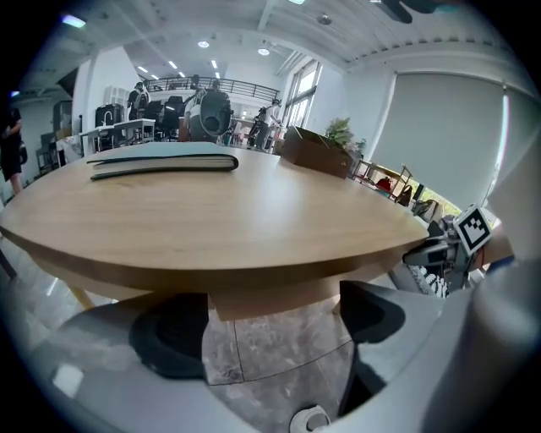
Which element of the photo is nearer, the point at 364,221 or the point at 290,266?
the point at 290,266

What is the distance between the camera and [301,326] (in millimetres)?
366

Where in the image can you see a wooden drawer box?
(275, 300)

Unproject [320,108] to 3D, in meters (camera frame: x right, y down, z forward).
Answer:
(1.148, -2.719, 2.426)

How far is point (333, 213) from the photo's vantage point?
102 mm

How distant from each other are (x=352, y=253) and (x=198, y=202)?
9.6 centimetres

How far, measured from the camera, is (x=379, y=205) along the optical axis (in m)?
0.173

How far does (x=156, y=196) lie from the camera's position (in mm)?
55

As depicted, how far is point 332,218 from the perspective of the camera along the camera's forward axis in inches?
3.76

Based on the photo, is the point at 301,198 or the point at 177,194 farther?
the point at 301,198

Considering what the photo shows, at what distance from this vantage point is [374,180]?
1.699m

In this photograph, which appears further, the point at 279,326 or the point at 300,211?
the point at 279,326

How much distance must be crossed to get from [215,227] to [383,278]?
3.240 feet

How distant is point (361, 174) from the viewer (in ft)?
5.633

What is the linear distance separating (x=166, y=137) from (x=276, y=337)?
366.4 cm

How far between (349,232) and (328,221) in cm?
1.7

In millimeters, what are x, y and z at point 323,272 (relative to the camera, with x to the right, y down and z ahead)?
(25, 27, 60)

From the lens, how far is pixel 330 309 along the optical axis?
0.433 m
